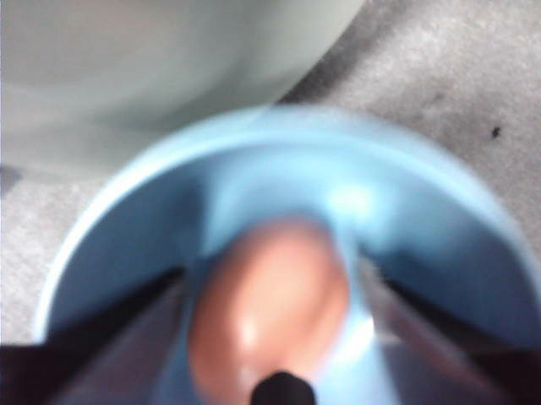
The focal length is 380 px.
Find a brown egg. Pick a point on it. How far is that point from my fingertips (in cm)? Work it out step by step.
Where the fingertips would meet: pixel (276, 274), depth ~ 13.4 cm
Brown egg: pixel (271, 308), depth ~ 10.8 cm
Forward = object depth - fingertip depth = 10.8 - 13.4 = -2.6 cm
Right of the fingertips ~ -0.1 cm
Down from the fingertips ~ 0.5 cm
Total distance = sqrt(forward**2 + right**2 + down**2) = sqrt((-2.6)**2 + (-0.1)**2 + 0.5**2) = 2.6 cm
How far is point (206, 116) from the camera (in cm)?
12.4
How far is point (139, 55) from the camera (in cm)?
12.5
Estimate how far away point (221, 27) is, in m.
0.12
